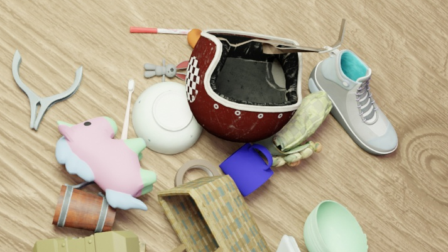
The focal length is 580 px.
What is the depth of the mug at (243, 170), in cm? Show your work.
Opposite edges: (233, 180), (269, 151)
True span ≈ 9.5 cm
Span in the image = √((269 - 233)² + (180 - 151)²) = 46 px
Distance from the camera = focal length · true span / span in the image = 580 · 9.5 / 46 = 119.8 cm
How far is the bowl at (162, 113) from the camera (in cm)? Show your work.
Opposite edges: (150, 86), (178, 153)
True span ≈ 15.0 cm
Span in the image = √((178 - 150)² + (153 - 86)²) = 73 px
Distance from the camera = focal length · true span / span in the image = 580 · 15.0 / 73 = 119.2 cm
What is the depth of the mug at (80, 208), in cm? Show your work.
Opposite edges: (56, 203), (115, 217)
True span ≈ 11.9 cm
Span in the image = √((115 - 56)² + (217 - 203)²) = 61 px
Distance from the camera = focal length · true span / span in the image = 580 · 11.9 / 61 = 113.1 cm
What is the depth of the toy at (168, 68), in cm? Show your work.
Opposite edges: (143, 66), (186, 69)
True span ≈ 9.0 cm
Span in the image = √((186 - 143)² + (69 - 66)²) = 43 px
Distance from the camera = focal length · true span / span in the image = 580 · 9.0 / 43 = 121.4 cm
